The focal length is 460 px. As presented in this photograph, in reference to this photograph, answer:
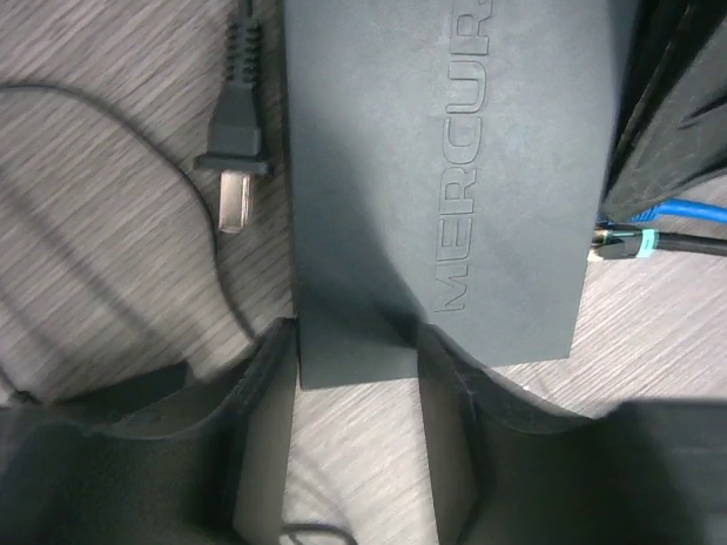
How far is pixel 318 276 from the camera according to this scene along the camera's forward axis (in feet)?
0.43

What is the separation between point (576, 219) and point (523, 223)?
19 mm

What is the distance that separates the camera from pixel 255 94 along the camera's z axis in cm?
12.5

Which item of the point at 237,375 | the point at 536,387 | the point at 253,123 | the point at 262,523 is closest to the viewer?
the point at 262,523

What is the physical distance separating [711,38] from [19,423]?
0.15m

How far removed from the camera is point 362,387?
18.6cm

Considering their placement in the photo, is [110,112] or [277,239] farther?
[277,239]

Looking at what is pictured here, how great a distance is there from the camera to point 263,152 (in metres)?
0.13

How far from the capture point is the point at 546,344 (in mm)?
160

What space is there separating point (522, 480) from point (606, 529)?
17 millimetres

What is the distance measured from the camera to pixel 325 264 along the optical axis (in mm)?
131

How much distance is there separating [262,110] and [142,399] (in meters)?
0.10

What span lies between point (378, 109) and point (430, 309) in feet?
0.20

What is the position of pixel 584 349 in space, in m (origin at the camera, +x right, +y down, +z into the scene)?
(0.099, 0.034, 0.204)

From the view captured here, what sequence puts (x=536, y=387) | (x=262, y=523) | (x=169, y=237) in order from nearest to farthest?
(x=262, y=523), (x=169, y=237), (x=536, y=387)

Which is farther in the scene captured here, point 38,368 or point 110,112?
point 38,368

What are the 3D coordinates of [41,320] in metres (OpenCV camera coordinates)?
(-0.105, 0.015, 0.149)

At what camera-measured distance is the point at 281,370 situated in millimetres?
99

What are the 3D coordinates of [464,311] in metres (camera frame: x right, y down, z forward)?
(0.032, 0.013, 0.148)

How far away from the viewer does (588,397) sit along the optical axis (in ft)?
0.71

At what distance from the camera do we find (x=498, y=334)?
0.504ft

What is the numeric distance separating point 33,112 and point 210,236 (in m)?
0.06

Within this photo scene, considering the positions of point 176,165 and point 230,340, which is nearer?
point 176,165
